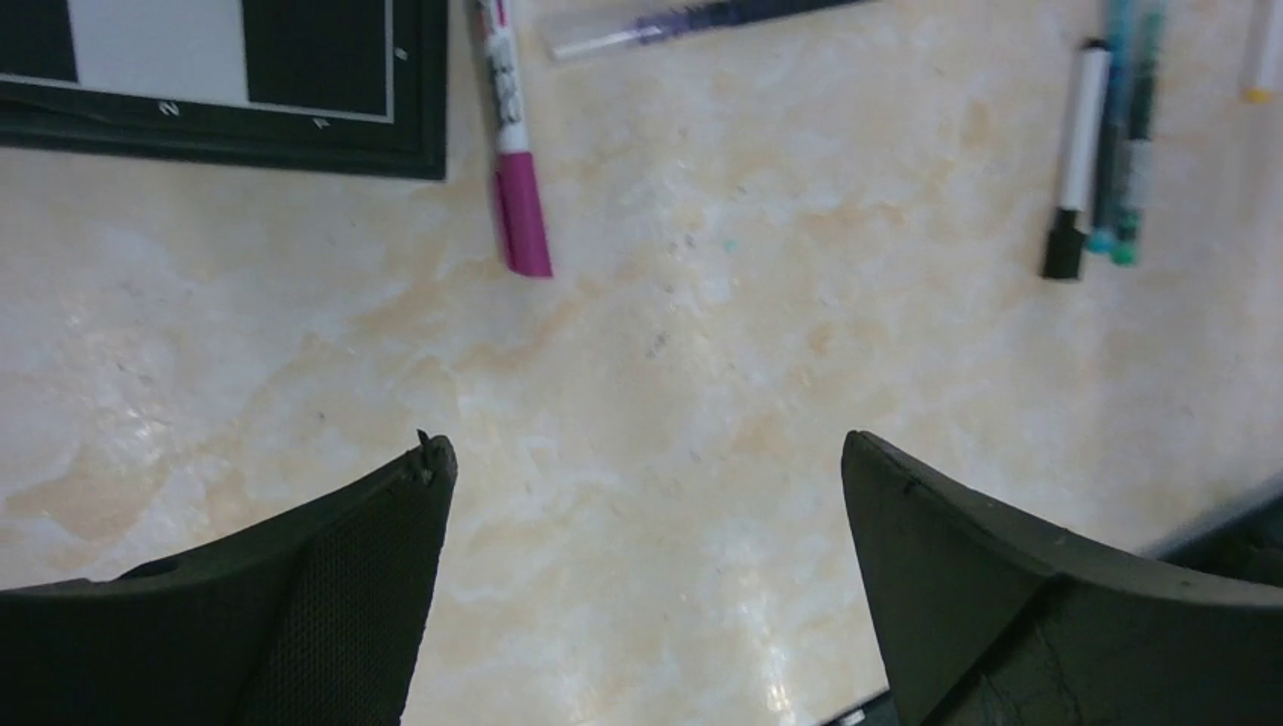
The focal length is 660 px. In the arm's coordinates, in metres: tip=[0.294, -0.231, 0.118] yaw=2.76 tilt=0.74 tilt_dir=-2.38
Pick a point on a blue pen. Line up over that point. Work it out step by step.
Blue pen: pixel (1106, 197)
Spot straight below the gripper: (556, 362)
Offset right in the picture ~ 0.260 m
Offset up in the picture ~ 0.064 m
Picture right, in the arm's axes = (cos(yaw), sin(yaw)) = (cos(2.76), sin(2.76)) = (-0.928, 0.372)
Picture up, in the arm's axes = (-sin(yaw), cos(yaw)) = (-0.372, -0.928)
Move = offset right * picture right + offset up * picture up = 0.260 * (-0.928, 0.372) + 0.064 * (-0.372, -0.928) = (-0.265, 0.037) m
Target = tip + move = (0.294, -0.231) + (-0.265, 0.037) = (0.029, -0.194) m
Length of the move = sqrt((-0.265)**2 + 0.037**2) = 0.268 m
Lined up before the move (within 0.02 m)? 0.268 >= 0.02, so no
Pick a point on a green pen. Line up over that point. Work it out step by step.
Green pen: pixel (1147, 129)
Spot straight below the gripper: (556, 362)
Offset right in the picture ~ 0.277 m
Offset up in the picture ~ 0.095 m
Picture right, in the arm's axes = (cos(yaw), sin(yaw)) = (cos(2.76), sin(2.76)) = (-0.928, 0.372)
Picture up, in the arm's axes = (-sin(yaw), cos(yaw)) = (-0.372, -0.928)
Move = offset right * picture right + offset up * picture up = 0.277 * (-0.928, 0.372) + 0.095 * (-0.372, -0.928) = (-0.292, 0.015) m
Target = tip + move = (0.294, -0.231) + (-0.292, 0.015) = (0.002, -0.216) m
Length of the move = sqrt((-0.292)**2 + 0.015**2) = 0.292 m
Lined up before the move (within 0.02 m)? 0.292 >= 0.02, so no
